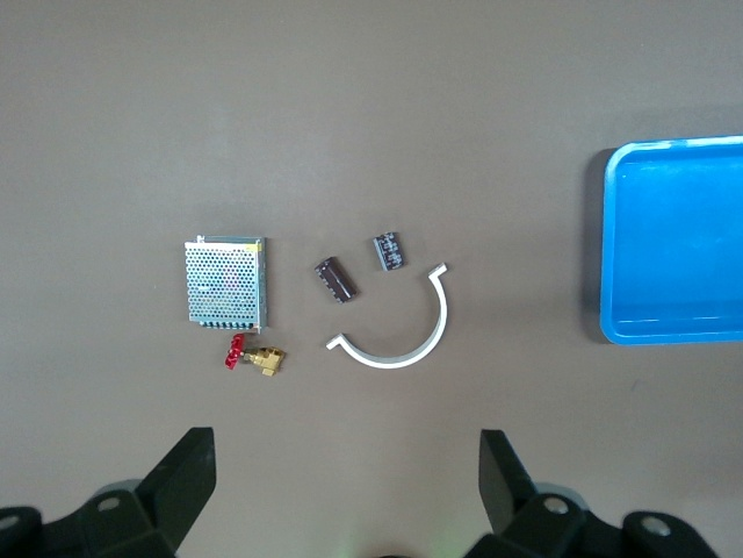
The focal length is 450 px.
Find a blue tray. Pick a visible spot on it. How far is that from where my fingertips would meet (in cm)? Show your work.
Where the fingertips would meet: at (346, 454), depth ~ 16.4 cm
Blue tray: at (671, 270), depth ~ 61.1 cm
Ahead = object depth - fingertip depth = 61.1 - 16.4 = 44.7 cm
Right of the fingertips ~ 41.6 cm
Down from the fingertips ~ -8.1 cm
Total distance = sqrt(ahead**2 + right**2 + down**2) = sqrt(44.7**2 + 41.6**2 + (-8.1)**2) = 61.6 cm
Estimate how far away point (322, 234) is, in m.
0.626
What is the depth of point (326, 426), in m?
0.679
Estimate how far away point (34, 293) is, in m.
0.661
